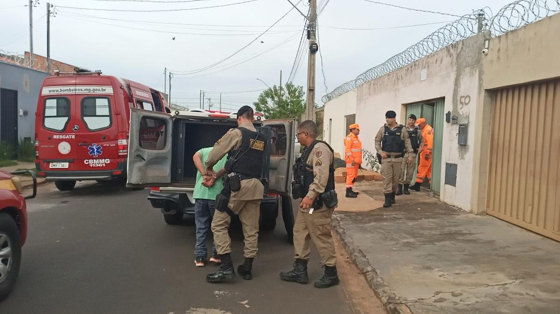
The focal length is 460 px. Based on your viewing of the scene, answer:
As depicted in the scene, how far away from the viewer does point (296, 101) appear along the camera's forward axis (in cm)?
3878

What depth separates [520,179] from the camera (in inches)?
266

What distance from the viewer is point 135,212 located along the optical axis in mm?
8523

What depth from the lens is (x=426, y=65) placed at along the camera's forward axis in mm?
9984

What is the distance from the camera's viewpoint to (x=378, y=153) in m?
8.76

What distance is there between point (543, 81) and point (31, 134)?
60.2 ft

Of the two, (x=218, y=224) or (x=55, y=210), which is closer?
(x=218, y=224)

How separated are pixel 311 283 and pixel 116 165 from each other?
7052 mm

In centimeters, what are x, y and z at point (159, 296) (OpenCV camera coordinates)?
(-111, 130, 425)

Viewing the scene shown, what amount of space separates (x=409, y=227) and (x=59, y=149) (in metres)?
7.75

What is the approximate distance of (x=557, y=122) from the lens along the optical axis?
602cm

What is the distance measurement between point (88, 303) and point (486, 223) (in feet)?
18.9

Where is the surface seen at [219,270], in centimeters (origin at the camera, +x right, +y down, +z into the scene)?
(-63, 118, 474)

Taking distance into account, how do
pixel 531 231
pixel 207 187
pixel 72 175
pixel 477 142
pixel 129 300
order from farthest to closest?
1. pixel 72 175
2. pixel 477 142
3. pixel 531 231
4. pixel 207 187
5. pixel 129 300

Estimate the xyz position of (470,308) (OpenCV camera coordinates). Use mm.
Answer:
(1581, 1259, 3812)

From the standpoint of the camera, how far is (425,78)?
33.1 feet

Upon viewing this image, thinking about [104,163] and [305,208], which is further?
[104,163]

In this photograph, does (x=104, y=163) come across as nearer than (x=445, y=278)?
No

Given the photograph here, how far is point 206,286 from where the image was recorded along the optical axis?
461 centimetres

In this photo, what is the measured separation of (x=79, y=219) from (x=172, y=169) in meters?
2.41

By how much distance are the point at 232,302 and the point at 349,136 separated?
626 centimetres

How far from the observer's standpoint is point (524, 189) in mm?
6656

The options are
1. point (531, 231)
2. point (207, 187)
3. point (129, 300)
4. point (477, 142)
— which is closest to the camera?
point (129, 300)
